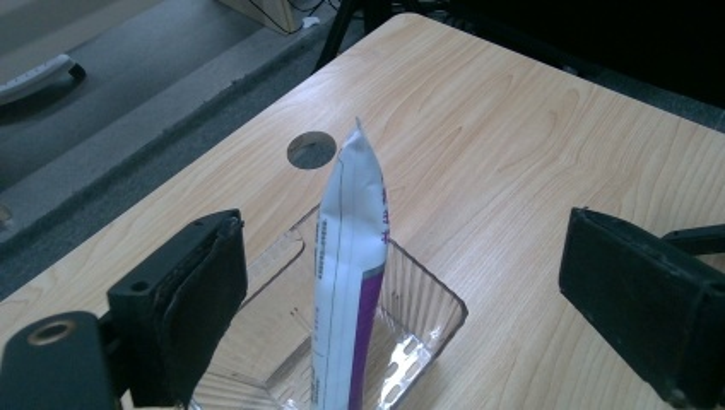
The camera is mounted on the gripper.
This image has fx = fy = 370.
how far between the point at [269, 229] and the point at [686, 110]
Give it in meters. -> ~1.321 meters
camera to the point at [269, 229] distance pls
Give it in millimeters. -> The point at [269, 229] sits about 322 millimeters away.
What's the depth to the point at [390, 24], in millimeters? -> Depth: 472 millimeters.
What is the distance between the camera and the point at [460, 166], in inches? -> About 13.4 inches.
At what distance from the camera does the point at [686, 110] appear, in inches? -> About 42.7 inches from the camera.
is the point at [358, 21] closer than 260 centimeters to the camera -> Yes
